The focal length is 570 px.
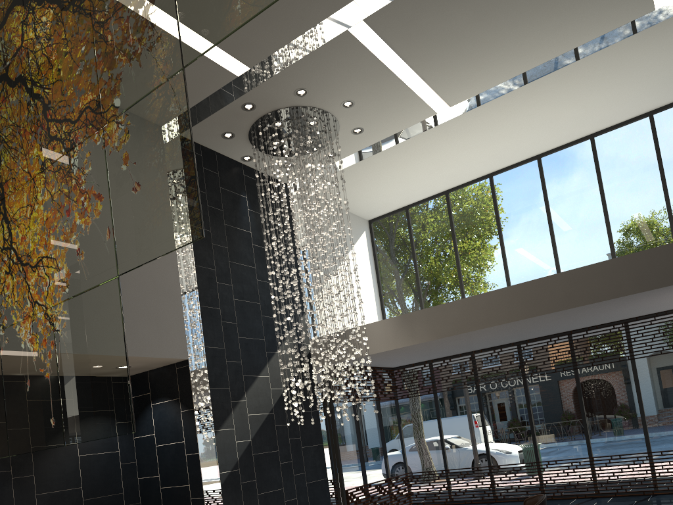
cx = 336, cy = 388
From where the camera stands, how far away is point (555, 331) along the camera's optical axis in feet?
30.8

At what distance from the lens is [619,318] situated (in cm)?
889

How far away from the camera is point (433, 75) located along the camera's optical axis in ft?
23.7

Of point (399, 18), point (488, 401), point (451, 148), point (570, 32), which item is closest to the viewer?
point (399, 18)

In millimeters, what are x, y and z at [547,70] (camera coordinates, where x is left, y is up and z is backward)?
(-2776, 4176, -7446)

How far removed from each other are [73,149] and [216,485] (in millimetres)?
5568

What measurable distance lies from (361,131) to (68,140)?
6867 millimetres

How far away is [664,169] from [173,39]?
9207mm

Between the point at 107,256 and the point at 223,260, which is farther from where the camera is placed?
the point at 223,260

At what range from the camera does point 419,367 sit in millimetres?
11108

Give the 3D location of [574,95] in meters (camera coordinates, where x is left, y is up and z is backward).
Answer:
(-3.41, 4.20, -8.12)

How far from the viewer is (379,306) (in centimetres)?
1163

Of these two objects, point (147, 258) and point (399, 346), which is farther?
point (399, 346)

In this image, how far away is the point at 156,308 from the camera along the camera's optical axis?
22.9 ft

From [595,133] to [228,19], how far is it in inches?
370

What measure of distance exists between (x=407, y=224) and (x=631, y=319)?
4.57 metres

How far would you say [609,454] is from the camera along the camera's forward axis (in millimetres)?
9254

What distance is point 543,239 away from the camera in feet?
32.3

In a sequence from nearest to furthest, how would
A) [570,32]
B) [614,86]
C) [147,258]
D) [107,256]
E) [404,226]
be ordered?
1. [147,258]
2. [107,256]
3. [570,32]
4. [614,86]
5. [404,226]

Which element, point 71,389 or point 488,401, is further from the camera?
point 488,401

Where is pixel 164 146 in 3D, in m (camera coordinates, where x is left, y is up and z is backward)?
(0.57, 0.81, -1.89)

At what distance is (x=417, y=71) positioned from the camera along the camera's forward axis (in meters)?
7.08

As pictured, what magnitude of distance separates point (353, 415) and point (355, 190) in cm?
469
